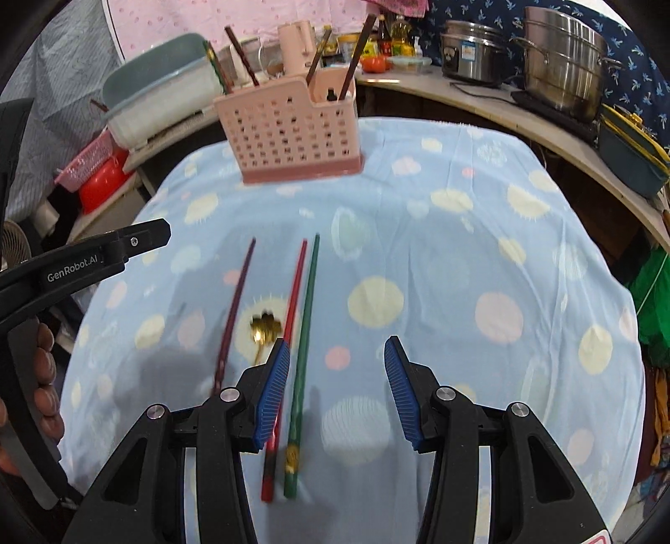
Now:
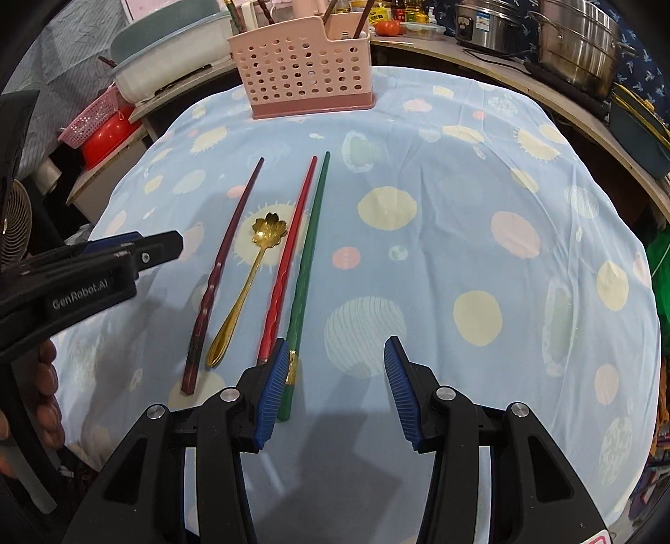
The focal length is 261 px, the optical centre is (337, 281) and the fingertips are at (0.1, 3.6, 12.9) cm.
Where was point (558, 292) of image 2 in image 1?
[537, 372]
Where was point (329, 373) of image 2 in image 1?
[326, 466]
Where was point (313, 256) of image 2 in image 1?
[308, 355]
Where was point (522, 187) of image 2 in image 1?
[509, 261]
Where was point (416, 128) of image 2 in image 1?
[404, 200]
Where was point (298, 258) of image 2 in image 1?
[295, 358]
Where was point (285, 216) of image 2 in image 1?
[280, 314]
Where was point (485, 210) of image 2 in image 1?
[470, 294]
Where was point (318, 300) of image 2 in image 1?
[314, 400]
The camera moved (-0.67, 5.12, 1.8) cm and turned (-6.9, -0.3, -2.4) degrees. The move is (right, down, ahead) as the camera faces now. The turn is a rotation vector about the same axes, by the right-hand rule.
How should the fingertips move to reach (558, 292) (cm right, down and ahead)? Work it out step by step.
Match in image 1: (537, 372)
Lens distortion: too large to triangulate
Depth ≈ 13.8 cm
Right of the camera ≈ 16.2 cm
Down from the camera ≈ 0.8 cm
From the fingertips = (right, down, depth) - fingertips = (16.2, 0.8, 13.8) - (0.1, 3.6, 12.9) = (16.1, -2.8, 0.9) cm
Would the fingertips close on that exact spot? no
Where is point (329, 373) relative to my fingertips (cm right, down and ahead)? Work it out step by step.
Match in image 1: (326, 466)
Lens distortion: too large to triangulate
Depth ≈ 13.7 cm
Right of the camera ≈ -0.4 cm
Down from the camera ≈ 5.1 cm
From the fingertips = (right, down, depth) - fingertips = (-0.4, 5.1, 13.7) - (0.1, 3.6, 12.9) = (-0.5, 1.5, 0.8) cm
Would the fingertips close on that exact spot? maybe
